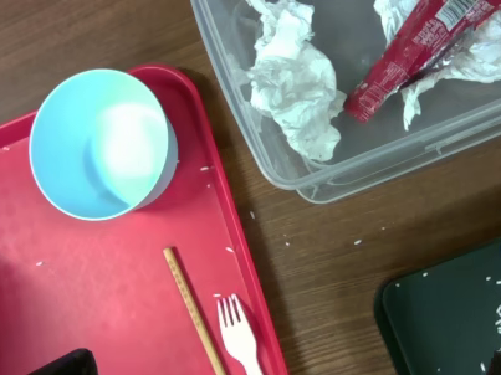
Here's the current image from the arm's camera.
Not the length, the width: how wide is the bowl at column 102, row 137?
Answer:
Roughly 4.5 inches.
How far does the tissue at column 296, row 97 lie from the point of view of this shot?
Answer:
Roughly 11.6 inches.
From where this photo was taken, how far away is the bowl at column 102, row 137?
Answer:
Roughly 14.1 inches.
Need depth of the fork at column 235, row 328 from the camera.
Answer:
Roughly 13.0 inches.
